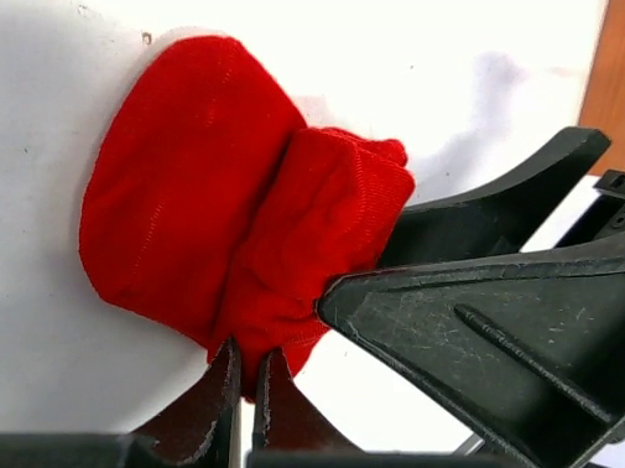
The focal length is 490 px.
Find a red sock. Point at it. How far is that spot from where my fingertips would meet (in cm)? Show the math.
Where the fingertips would meet: at (256, 353), depth: about 14.9 cm
Red sock: at (196, 143), depth: about 13.0 cm
Forward = object depth - fingertip depth = 13.0 - 14.9 = -1.9 cm
Right of the fingertips: about -1.5 cm
Down from the fingertips: about -5.9 cm
Total distance = sqrt(forward^2 + right^2 + down^2) = sqrt((-1.9)^2 + (-1.5)^2 + (-5.9)^2) = 6.4 cm
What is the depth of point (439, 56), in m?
0.21
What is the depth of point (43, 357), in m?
0.13
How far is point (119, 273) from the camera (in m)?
0.13
